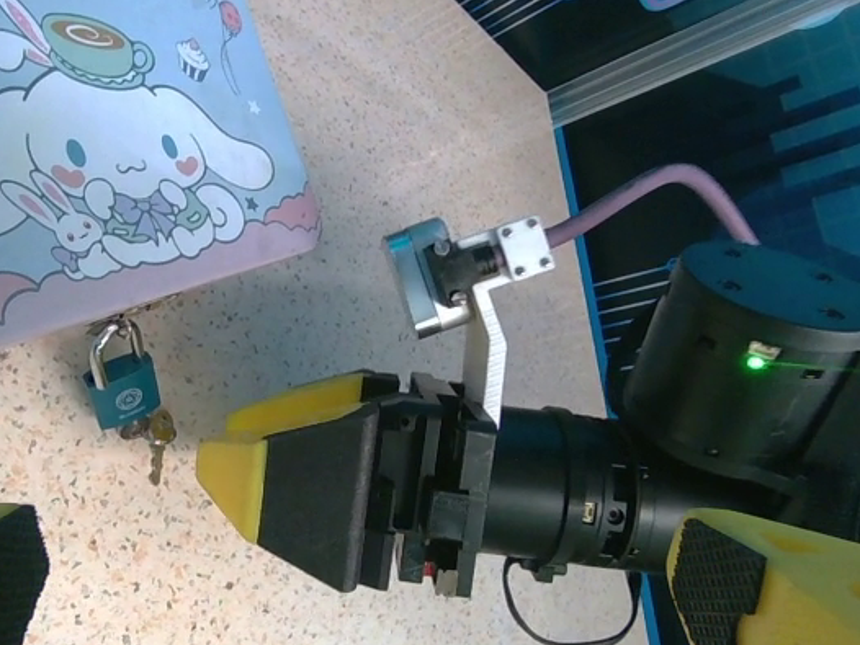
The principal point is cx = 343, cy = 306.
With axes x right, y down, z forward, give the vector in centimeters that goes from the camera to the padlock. (-7.9, 2.8, 22.9)
